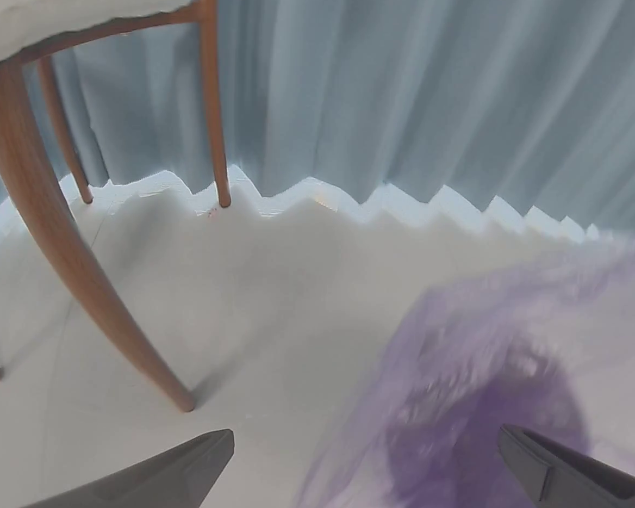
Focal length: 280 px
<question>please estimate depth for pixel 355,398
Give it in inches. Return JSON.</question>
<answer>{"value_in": 15.5}</answer>
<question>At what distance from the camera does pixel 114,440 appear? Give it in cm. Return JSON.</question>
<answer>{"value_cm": 30.1}</answer>
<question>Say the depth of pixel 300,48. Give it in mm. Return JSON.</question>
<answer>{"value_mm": 407}</answer>
